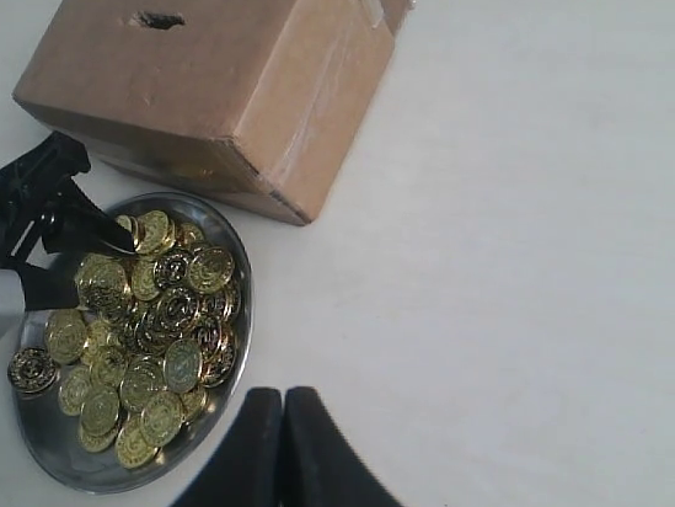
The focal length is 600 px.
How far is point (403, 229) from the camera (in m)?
0.35
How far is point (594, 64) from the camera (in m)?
0.34
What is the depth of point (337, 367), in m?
0.34
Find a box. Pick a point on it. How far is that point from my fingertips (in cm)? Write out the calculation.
Where the fingertips would meet: pixel (277, 425), depth ≈ 12.0 cm
Box: pixel (230, 97), depth ≈ 30.0 cm
Forward = object depth - fingertip depth = 30.0 - 12.0 = 18.0 cm
Right of the fingertips ≈ -2.4 cm
Down from the fingertips ≈ -11.4 cm
Total distance = √(forward² + right² + down²) = √(18.0² + (-2.4)² + (-11.4)²) = 21.4 cm
